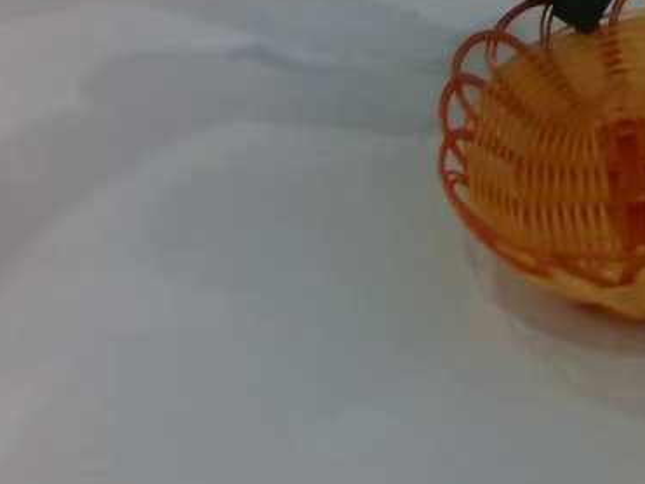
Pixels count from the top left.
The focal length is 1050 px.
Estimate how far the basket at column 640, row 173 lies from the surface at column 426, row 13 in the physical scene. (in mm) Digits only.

199

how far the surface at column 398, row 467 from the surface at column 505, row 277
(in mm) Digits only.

90

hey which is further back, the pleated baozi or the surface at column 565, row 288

can't see any pleated baozi

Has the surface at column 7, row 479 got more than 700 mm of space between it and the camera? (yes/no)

no

